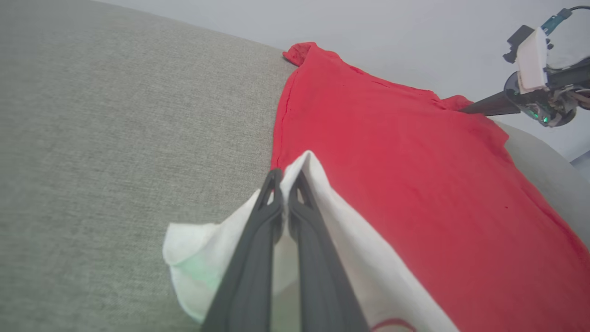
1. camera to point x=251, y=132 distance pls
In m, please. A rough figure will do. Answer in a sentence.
The camera sees point x=251, y=132 at a depth of 0.19 metres.
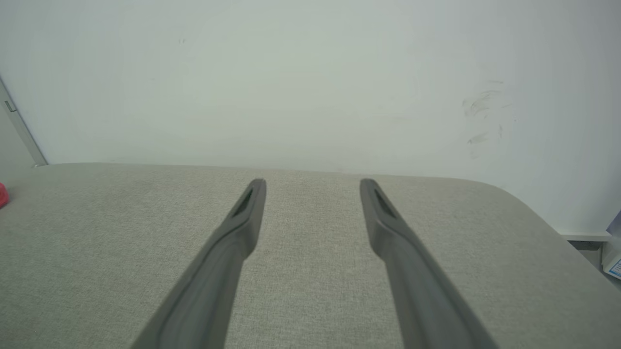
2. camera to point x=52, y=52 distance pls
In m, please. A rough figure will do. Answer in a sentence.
The camera sees point x=52, y=52 at a depth of 0.62 metres.
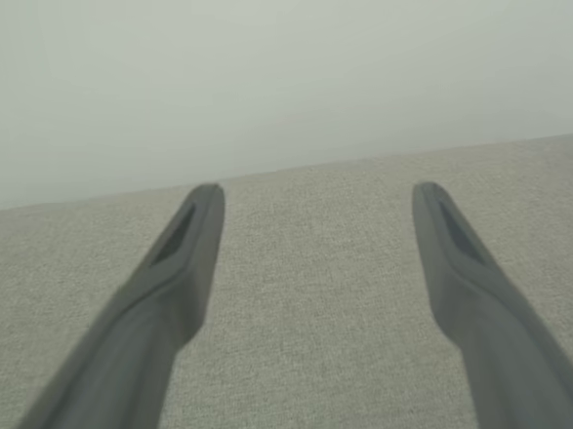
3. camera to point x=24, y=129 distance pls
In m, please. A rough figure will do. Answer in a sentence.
The camera sees point x=24, y=129 at a depth of 0.63 metres.
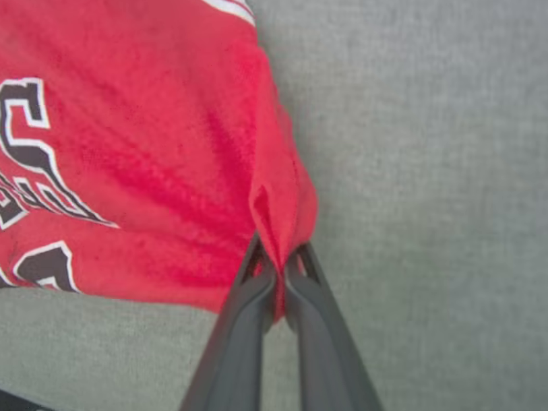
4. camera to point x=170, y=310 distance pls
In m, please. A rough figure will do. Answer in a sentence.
The camera sees point x=170, y=310 at a depth of 0.15 metres.
